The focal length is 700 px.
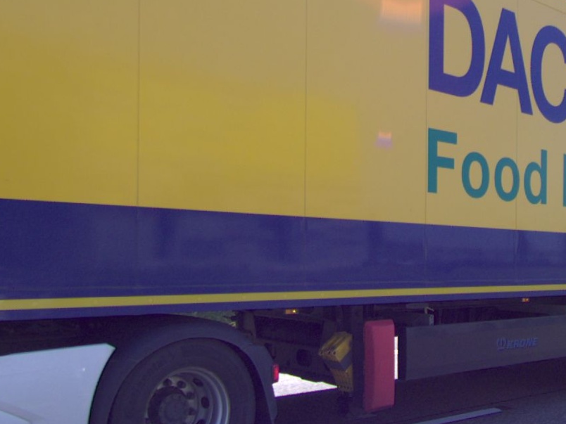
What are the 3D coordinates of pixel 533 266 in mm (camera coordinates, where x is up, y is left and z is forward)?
(-484, -2350, 6303)

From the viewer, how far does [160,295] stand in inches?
165

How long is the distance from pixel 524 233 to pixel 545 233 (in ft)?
1.19

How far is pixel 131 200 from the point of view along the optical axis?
14.1ft

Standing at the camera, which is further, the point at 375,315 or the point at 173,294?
the point at 375,315

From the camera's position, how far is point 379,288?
17.0 ft

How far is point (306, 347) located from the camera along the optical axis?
22.8 feet

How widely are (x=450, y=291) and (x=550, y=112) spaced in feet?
7.15

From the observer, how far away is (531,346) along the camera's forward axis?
633cm

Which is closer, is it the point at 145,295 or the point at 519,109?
the point at 145,295

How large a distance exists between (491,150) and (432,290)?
140 centimetres

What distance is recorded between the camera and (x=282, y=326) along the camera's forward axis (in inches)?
283

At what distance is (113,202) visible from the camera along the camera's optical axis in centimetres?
428

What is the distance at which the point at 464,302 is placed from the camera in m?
6.38

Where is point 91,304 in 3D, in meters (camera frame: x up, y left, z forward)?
(-0.50, 1.04, 3.96)

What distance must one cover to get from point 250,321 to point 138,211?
96.9 inches

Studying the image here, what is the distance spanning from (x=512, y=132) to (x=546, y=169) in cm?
60

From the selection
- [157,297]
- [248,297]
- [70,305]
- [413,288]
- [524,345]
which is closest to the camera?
[70,305]

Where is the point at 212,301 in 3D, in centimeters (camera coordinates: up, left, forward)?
(-54, 42, 440)

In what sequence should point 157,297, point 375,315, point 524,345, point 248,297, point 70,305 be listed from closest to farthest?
point 70,305 → point 157,297 → point 248,297 → point 375,315 → point 524,345

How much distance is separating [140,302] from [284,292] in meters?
0.99

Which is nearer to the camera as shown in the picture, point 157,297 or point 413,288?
point 157,297

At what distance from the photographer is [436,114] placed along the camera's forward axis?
5.66 metres
